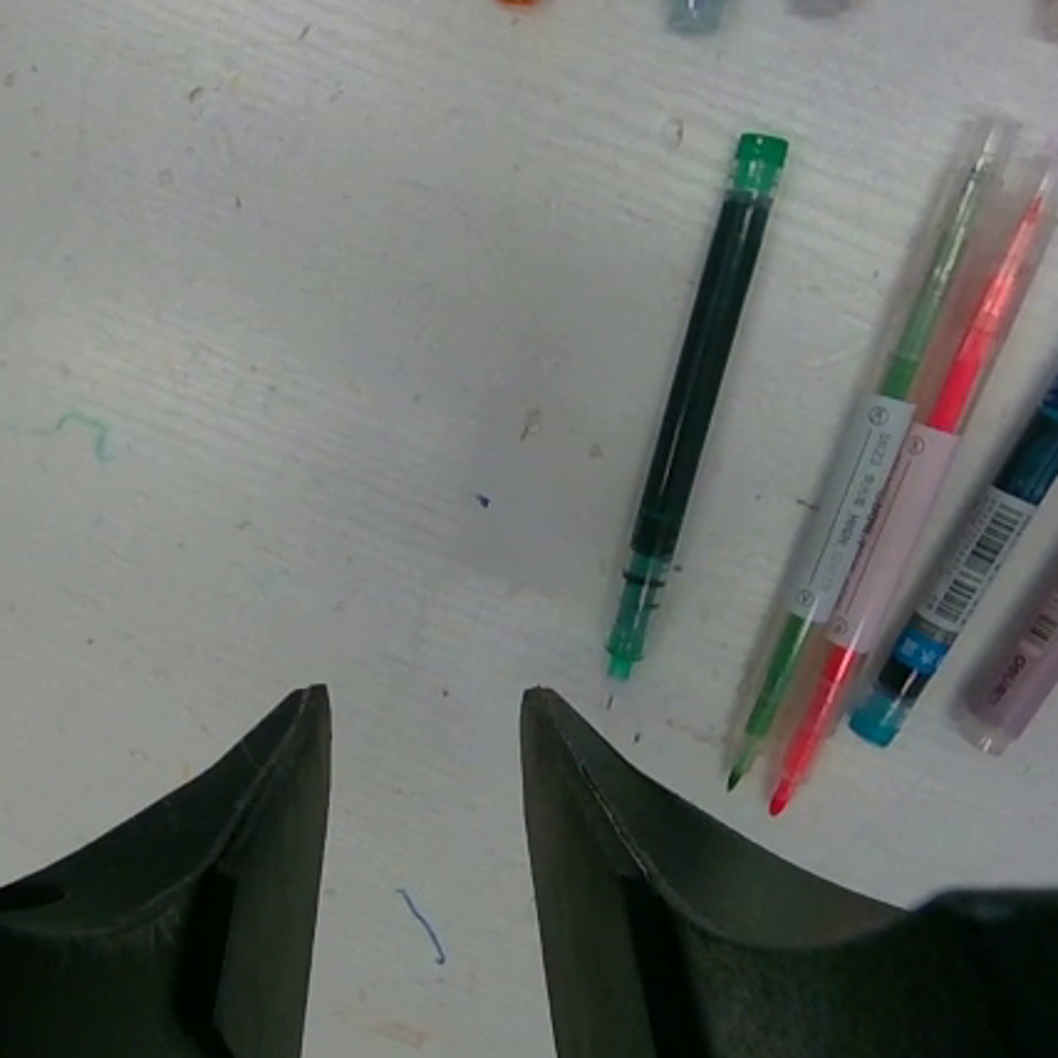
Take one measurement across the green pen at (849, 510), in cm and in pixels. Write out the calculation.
Real size ≈ 14.2 cm
Edge pixels: (745, 774), (1004, 119)
Apparent size = √((1004 - 745)² + (774 - 119)²) = 704 px
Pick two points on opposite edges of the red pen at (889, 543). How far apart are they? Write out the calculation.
Real size ≈ 14.4 cm
Edge pixels: (773, 814), (1055, 156)
Apparent size = √((1055 - 773)² + (814 - 156)²) = 716 px
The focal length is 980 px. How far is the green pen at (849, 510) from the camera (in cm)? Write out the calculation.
Distance from the camera = focal length · real size / apparent size = 980 · 14.2 / 704 = 19.8 cm
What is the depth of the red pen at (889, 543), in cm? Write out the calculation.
Distance from the camera = focal length · real size / apparent size = 980 · 14.4 / 716 = 19.7 cm
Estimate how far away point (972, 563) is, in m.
0.19
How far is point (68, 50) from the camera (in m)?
0.21
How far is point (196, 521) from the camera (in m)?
0.23
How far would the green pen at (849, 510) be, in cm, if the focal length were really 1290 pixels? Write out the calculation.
Distance from the camera = focal length · real size / apparent size = 1290 · 14.2 / 704 = 26.0 cm
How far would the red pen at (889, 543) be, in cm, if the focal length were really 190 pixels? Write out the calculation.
Distance from the camera = focal length · real size / apparent size = 190 · 14.4 / 716 = 3.8 cm
